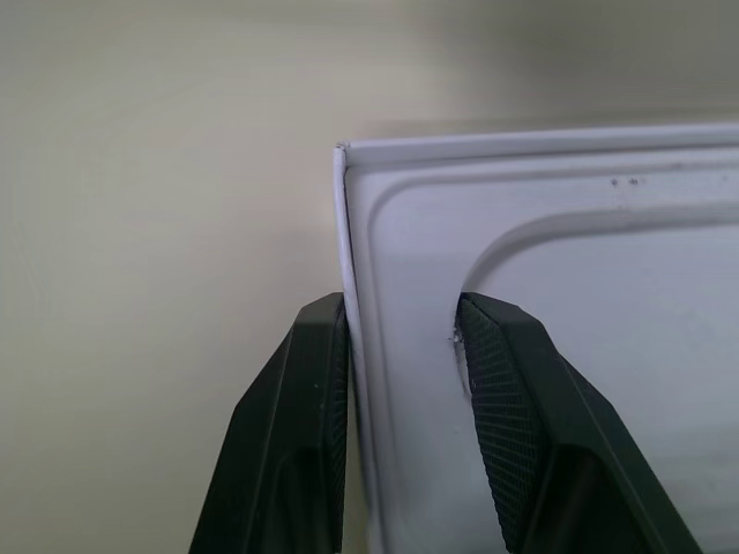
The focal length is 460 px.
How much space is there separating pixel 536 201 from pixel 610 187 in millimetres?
19

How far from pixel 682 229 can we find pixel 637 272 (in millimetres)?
16

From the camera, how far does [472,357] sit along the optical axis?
84 mm

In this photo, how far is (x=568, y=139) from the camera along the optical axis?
10.9cm

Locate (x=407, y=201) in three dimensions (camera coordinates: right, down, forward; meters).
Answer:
(0.010, -0.017, 0.101)

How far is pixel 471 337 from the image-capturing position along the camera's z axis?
0.279 feet

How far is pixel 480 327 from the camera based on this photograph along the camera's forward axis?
0.268 ft

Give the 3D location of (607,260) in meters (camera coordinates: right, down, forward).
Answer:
(0.058, -0.004, 0.108)

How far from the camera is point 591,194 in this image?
0.353 ft

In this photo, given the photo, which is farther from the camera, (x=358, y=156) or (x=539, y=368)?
(x=358, y=156)

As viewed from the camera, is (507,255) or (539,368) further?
(507,255)

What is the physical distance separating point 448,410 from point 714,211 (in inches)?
3.21

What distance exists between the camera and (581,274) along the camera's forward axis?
107 millimetres

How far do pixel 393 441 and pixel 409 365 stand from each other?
0.051 ft

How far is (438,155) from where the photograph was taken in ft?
0.344

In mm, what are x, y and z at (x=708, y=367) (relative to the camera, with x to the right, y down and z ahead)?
(80, 21, 105)

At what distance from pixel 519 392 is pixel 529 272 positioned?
4.6cm

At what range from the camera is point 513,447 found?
0.068m

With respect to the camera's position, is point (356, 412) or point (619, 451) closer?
point (619, 451)

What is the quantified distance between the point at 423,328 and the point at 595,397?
0.037m

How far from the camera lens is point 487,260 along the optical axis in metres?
0.103
